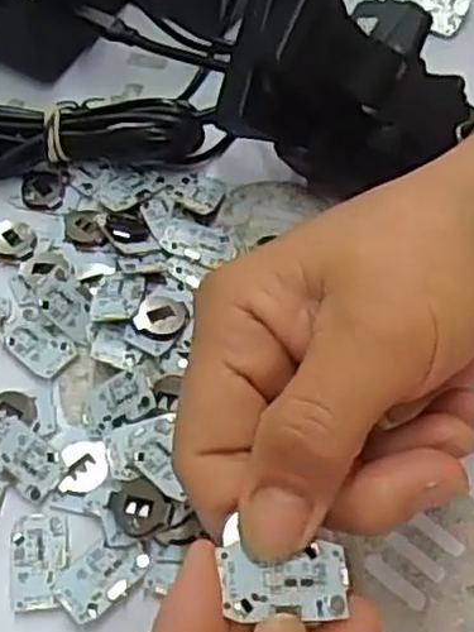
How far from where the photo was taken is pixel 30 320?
30.0 cm

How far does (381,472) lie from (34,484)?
0.413 ft

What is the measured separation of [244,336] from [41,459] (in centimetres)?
10.5

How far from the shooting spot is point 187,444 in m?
0.196

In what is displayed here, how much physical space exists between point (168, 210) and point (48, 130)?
2.30 inches

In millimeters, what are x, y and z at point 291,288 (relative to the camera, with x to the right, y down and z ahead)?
(13, -7, 200)

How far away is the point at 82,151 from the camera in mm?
327

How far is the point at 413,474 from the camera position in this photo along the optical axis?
0.631ft

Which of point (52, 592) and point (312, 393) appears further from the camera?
point (52, 592)

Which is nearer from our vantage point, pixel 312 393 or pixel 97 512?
pixel 312 393

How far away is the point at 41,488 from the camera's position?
0.265 metres

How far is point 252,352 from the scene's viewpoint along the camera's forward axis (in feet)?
0.652

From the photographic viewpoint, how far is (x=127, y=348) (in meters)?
0.284

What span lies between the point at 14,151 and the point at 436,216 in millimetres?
192

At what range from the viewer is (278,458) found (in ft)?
0.588

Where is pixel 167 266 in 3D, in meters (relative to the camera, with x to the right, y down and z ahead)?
(-0.027, -0.019, 0.309)

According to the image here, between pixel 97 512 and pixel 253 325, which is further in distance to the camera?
pixel 97 512

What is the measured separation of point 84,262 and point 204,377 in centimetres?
13.0

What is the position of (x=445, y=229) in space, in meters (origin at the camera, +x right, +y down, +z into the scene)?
(0.052, -0.022, 0.203)

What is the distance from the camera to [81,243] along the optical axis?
31.8cm

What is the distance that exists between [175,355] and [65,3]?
167 mm
